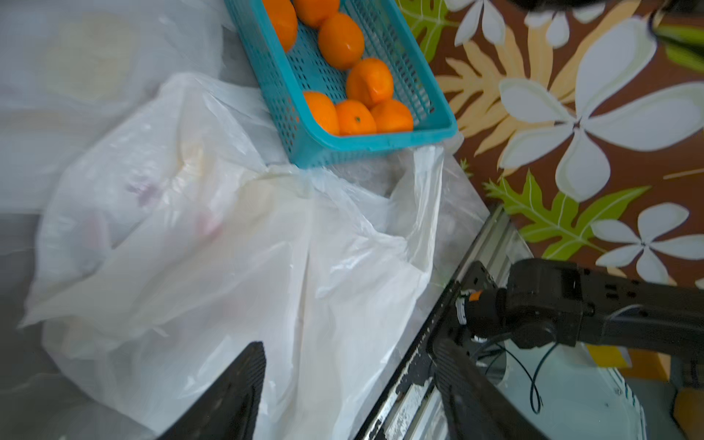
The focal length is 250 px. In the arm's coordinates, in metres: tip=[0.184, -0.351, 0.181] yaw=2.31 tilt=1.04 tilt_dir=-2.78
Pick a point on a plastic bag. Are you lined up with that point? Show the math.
Plastic bag: pixel (184, 237)
Going straight down, the gripper lands at: (255, 353)
Offset right in the picture ≈ -0.074 m
Offset up in the picture ≈ 0.082 m
Picture right, in the arm's axes = (cos(yaw), sin(yaw)) = (cos(2.31), sin(2.31)) = (-0.674, 0.739)
Picture up, in the arm's axes = (-sin(yaw), cos(yaw)) = (-0.739, -0.674)
Move = offset right × picture right + offset up × picture up = -0.074 × (-0.674, 0.739) + 0.082 × (-0.739, -0.674) = (-0.011, -0.110) m
Goal = tip + move = (0.184, -0.351) + (-0.011, -0.110) = (0.173, -0.461) m
Length of the move = √((-0.011)² + (-0.110)²) = 0.111 m
Lined up (within 0.02 m)? 0.111 ≥ 0.02, so no
